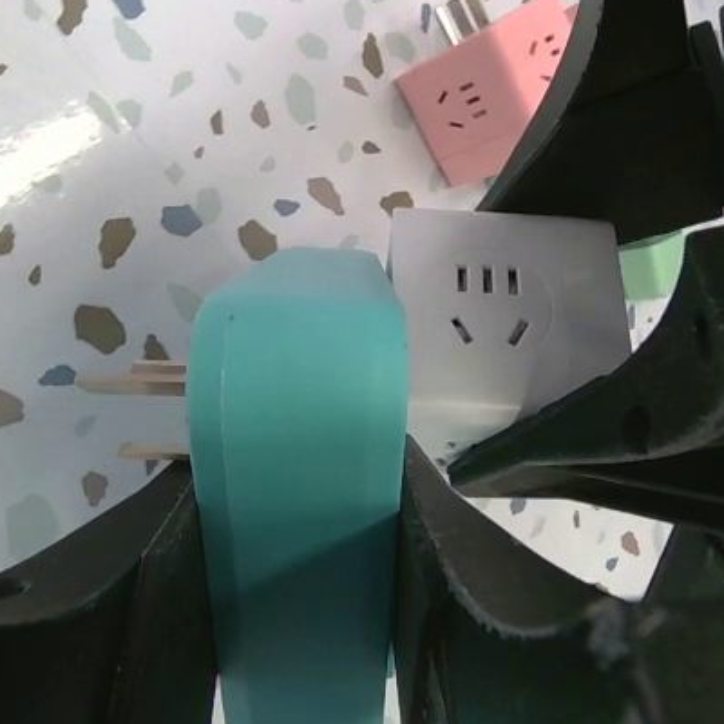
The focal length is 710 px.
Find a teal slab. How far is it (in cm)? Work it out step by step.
Position in the image: (295, 384)
Endpoints: (200, 502), (399, 502)
Apparent size = 399 − 200 = 199 px
True size ≈ 3.0 cm
Depth = focal length × true size ÷ apparent size = 710 × 3.0 ÷ 199 = 10.7 cm
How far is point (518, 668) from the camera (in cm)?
4.7
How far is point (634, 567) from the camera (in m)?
0.409
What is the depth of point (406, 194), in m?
0.325
